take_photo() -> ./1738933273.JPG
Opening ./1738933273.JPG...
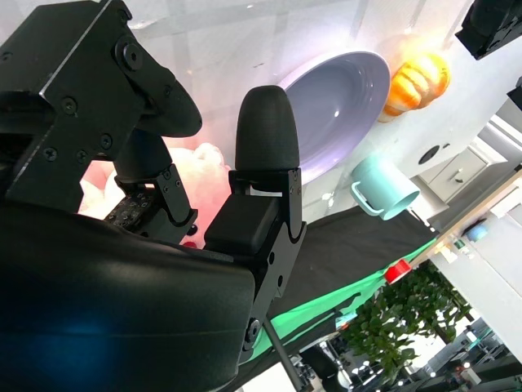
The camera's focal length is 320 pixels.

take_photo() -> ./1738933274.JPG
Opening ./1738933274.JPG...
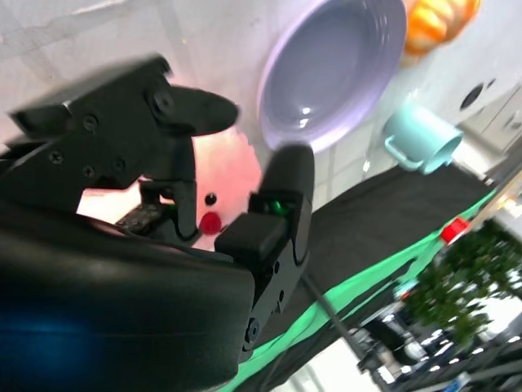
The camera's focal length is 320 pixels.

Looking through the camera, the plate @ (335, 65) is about 34.2 centimetres away.
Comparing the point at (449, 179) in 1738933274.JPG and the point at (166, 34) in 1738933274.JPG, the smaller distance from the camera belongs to the point at (166, 34) in 1738933274.JPG.
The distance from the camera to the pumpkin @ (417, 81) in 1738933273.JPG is 37.0 centimetres.
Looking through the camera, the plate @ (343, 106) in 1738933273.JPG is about 37.4 centimetres away.
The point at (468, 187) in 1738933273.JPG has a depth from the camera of 179.6 centimetres.
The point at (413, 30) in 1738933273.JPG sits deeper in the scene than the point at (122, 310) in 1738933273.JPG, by 28.7 centimetres.
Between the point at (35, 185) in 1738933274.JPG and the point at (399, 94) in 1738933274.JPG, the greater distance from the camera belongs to the point at (399, 94) in 1738933274.JPG.
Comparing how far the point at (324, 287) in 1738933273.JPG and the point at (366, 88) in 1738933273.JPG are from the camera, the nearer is the point at (366, 88) in 1738933273.JPG.
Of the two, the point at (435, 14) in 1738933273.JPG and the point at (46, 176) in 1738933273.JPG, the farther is the point at (435, 14) in 1738933273.JPG.
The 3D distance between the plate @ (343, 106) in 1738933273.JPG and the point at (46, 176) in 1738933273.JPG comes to 35.5 centimetres.
